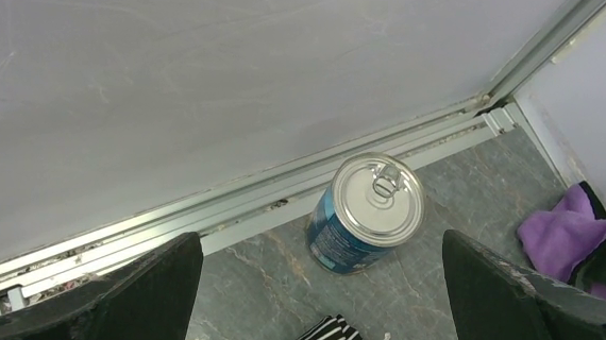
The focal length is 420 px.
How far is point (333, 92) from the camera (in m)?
0.410
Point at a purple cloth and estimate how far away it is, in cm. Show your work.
Position in the image: (561, 236)
Edges: (532, 262), (593, 211)
Apparent size = √((593 − 532)² + (262 − 211)²) = 80 px
Physical size ≈ 9.3 cm
Distance = focal length × physical size ÷ apparent size = 420 × 9.3 ÷ 80 = 48.8 cm
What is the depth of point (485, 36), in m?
0.457
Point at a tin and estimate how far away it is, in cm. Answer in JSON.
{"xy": [370, 208], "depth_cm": 34.6}
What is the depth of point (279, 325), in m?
0.392
